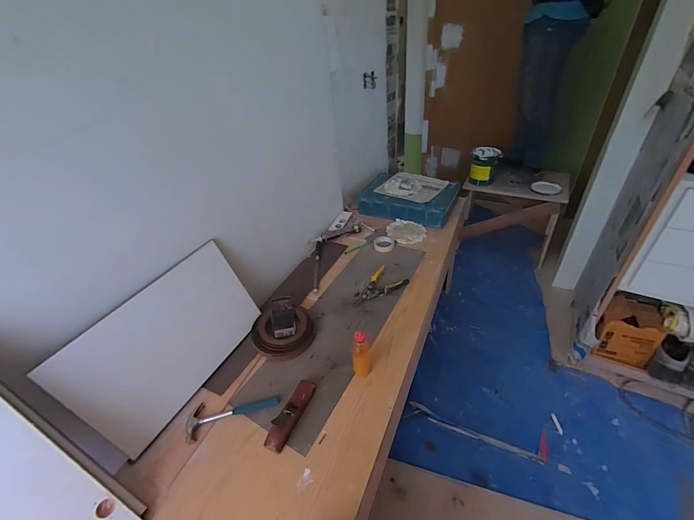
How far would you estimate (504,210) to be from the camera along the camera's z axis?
7.609ft

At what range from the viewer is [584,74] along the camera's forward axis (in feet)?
5.854

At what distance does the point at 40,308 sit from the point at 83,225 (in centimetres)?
21.1

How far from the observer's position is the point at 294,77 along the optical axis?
1.226 m

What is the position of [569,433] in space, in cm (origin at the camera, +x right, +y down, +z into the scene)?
(94.8, 74.0, 134.1)

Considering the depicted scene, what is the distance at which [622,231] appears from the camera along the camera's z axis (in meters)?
1.351

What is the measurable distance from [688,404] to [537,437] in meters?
0.706

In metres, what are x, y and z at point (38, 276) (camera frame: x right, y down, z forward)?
(-0.681, 0.037, 0.694)

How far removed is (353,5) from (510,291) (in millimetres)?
1789

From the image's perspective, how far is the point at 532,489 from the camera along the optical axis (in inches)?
47.38

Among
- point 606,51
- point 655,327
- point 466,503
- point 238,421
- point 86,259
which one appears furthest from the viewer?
point 606,51

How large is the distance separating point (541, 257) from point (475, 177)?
0.721 metres

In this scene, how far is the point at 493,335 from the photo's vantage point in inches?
69.04

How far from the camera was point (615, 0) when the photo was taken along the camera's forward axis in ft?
5.078

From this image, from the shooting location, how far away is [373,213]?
5.432ft

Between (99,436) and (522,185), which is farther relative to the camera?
(522,185)

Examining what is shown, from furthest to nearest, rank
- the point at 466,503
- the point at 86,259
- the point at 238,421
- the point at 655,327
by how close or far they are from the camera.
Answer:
the point at 655,327 > the point at 466,503 > the point at 238,421 > the point at 86,259

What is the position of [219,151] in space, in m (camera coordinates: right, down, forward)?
(-0.429, -0.365, 1.062)

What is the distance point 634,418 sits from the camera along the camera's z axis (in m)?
1.361

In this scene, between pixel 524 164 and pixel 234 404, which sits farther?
pixel 524 164

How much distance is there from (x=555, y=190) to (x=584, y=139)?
16.59 inches

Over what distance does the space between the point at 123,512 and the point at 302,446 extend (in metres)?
0.403

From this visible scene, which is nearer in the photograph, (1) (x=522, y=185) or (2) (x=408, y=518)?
(2) (x=408, y=518)
